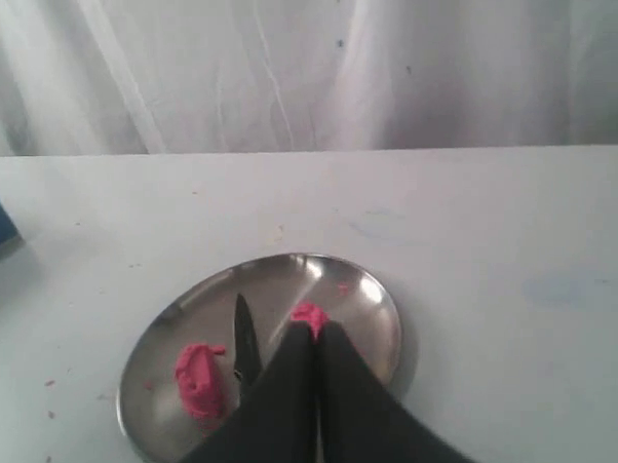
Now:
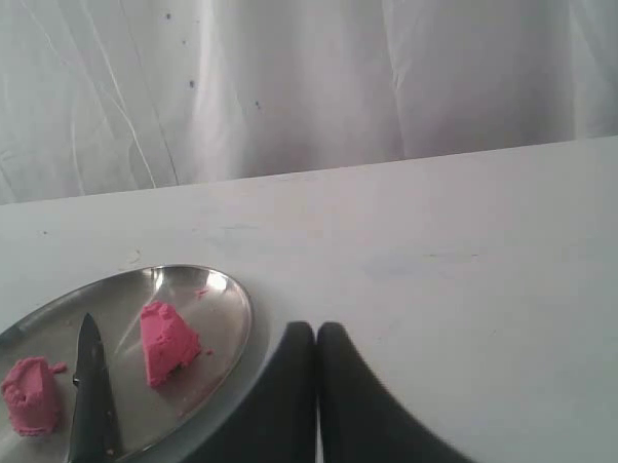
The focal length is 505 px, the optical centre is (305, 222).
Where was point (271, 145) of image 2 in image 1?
[417, 113]
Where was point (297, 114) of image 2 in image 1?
[451, 82]
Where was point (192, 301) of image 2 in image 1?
[338, 297]
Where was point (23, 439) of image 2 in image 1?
[191, 420]
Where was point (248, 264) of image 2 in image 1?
[393, 260]
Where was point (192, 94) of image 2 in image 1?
[339, 55]
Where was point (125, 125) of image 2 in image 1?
[269, 82]
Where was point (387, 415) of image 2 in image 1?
on the gripper
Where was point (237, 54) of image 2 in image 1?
[393, 15]
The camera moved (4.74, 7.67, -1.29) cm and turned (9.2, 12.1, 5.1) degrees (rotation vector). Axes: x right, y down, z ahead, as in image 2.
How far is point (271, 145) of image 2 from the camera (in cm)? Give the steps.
Same point in image 1: (417, 113)
Lens distortion: small
Corrected for the turn = (417, 113) rotated by (-9.2, -12.1, -5.1) degrees = (301, 193)
Parallax in y = 193 - 145 = 48 px
Pixels from centre = 193 - 222 = -29 px
Depth = (focal length * move down - pixels from centre * move ahead) / parallax = (505 * 7.67 - (-29) * (-1.29)) / 48 = (3873.35 - 37.41) / 48 = 3835.94 / 48 = 79.9 cm
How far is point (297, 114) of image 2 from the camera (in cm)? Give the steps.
Same point in image 1: (451, 82)
Lens distortion: small
Corrected for the turn = (451, 82) rotated by (-9.2, -12.1, -5.1) degrees = (329, 163)
Parallax in y = 163 - 114 = 49 px
Pixels from centre = 163 - 222 = -59 px
Depth = (focal length * move down - pixels from centre * move ahead) / parallax = (505 * 7.67 - (-59) * (-1.29)) / 49 = (3873.35 - 76.11) / 49 = 3797.24 / 49 = 77.5 cm
